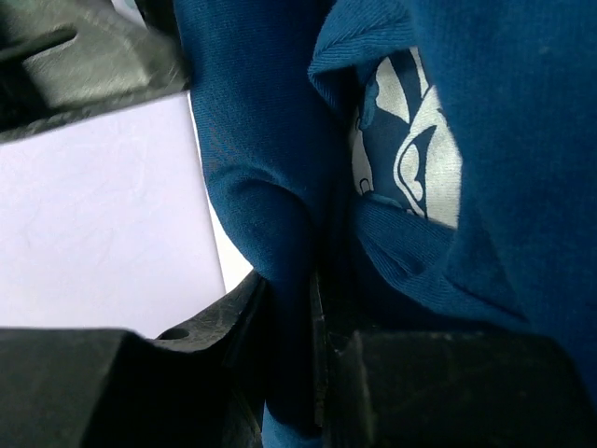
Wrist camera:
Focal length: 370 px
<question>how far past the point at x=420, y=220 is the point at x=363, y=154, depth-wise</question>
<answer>2.2 centimetres</answer>
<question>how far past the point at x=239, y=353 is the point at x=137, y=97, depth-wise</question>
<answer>4.2 centimetres</answer>
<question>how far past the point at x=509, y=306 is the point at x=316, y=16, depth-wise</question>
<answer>4.3 centimetres</answer>
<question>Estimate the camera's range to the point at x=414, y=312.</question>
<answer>9.1 centimetres</answer>
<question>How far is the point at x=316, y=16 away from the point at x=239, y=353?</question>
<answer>9.6 centimetres</answer>
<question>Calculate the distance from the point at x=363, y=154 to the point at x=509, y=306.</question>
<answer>6.3 centimetres</answer>
